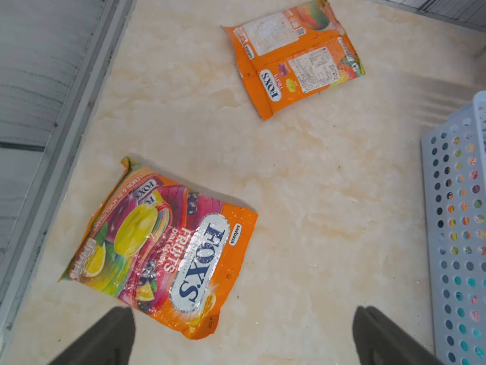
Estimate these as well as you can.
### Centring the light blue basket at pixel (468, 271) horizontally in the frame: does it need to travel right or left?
left

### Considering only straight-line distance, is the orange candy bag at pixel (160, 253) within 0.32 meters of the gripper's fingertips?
yes

